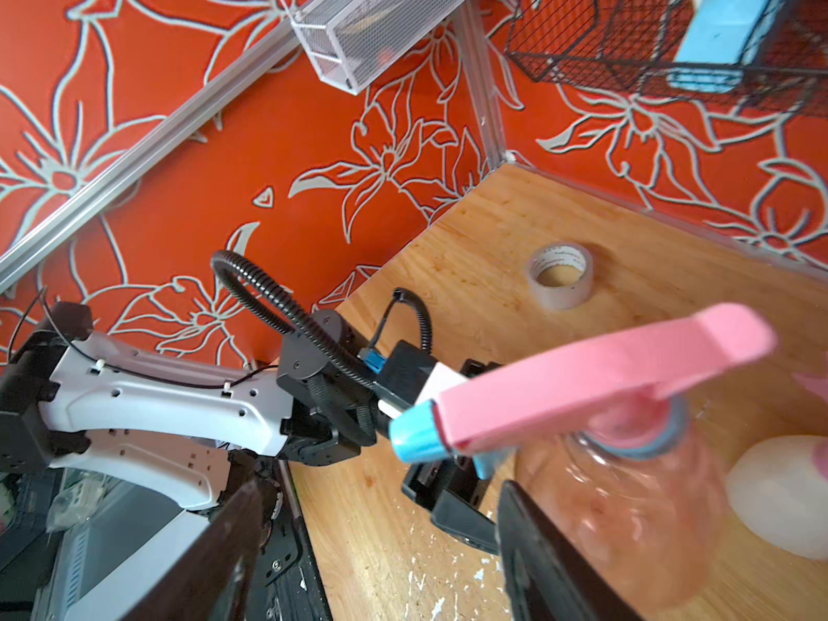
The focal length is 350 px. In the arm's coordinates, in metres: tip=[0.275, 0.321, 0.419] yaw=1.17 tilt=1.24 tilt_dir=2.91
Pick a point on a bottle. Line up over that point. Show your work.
Bottle: at (793, 469)
Going straight down, the gripper lands at: (543, 607)
Offset right in the picture ≈ 0.209 m
Offset up in the picture ≈ 0.067 m
Picture right, in the arm's axes = (cos(yaw), sin(yaw)) = (cos(1.17), sin(1.17)) = (0.390, 0.921)
Picture up, in the arm's axes = (-sin(yaw), cos(yaw)) = (-0.921, 0.390)
Move = offset right · picture right + offset up · picture up = 0.209 · (0.390, 0.921) + 0.067 · (-0.921, 0.390) = (0.020, 0.219) m
Goal = tip + move = (0.275, 0.321) + (0.020, 0.219) = (0.295, 0.540) m
Length of the move = √(0.020² + 0.219²) = 0.220 m
Lined up to begin with (within 0.02 m)? 0.220 ≥ 0.02, so no
